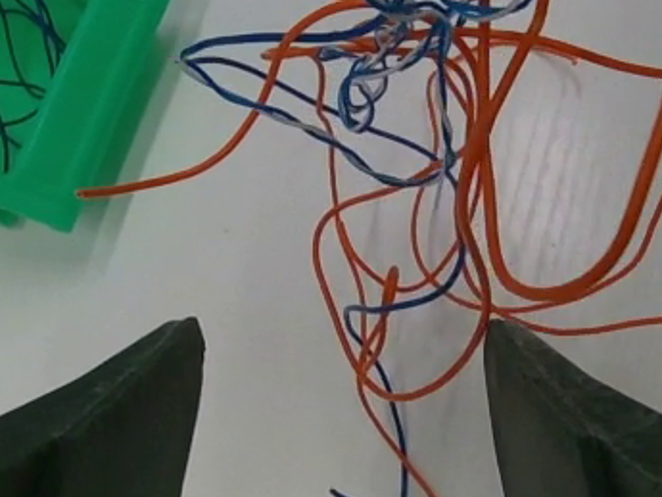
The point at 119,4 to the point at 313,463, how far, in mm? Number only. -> 201
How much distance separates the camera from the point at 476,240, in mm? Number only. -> 269
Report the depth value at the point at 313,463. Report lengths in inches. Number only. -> 10.4
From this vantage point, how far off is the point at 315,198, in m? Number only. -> 0.298
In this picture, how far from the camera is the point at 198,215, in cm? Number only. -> 31.4
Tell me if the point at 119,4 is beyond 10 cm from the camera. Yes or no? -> Yes.
